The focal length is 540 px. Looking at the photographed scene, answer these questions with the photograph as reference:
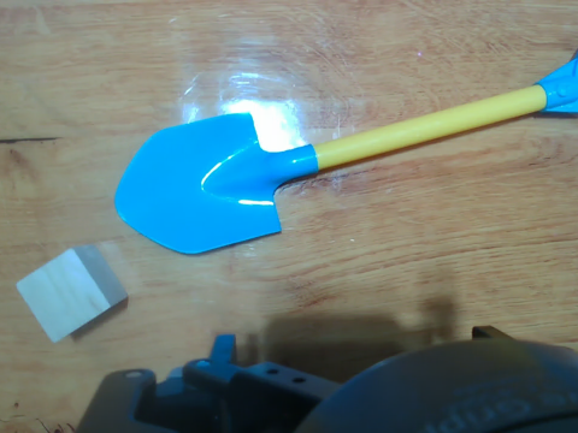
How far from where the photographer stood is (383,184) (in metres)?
0.430

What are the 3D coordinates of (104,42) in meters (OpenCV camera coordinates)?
(-0.143, -0.135, 0.417)

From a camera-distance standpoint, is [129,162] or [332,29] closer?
[129,162]

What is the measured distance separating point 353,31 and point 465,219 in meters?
0.170

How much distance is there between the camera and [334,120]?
42.7cm

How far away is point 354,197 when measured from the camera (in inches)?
16.88

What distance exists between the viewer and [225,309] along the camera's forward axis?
16.71 inches

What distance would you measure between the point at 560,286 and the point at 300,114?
24.3cm

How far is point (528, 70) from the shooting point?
0.434 m

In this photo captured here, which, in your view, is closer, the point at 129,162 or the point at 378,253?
the point at 129,162

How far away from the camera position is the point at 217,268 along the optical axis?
42.4cm

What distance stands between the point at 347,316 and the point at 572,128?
22.8 cm

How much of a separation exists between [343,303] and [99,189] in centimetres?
21.1

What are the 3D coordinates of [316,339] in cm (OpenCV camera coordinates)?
(2.1, 9.7, 42.8)

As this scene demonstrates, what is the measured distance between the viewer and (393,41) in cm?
42.9

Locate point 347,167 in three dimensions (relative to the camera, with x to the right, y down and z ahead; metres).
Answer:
(0.046, -0.038, 0.428)

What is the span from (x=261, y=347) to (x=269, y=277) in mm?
55

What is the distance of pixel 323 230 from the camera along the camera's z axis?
1.403 feet

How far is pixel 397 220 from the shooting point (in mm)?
431

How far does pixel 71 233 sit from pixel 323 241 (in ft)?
0.645

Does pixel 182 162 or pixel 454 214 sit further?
pixel 454 214
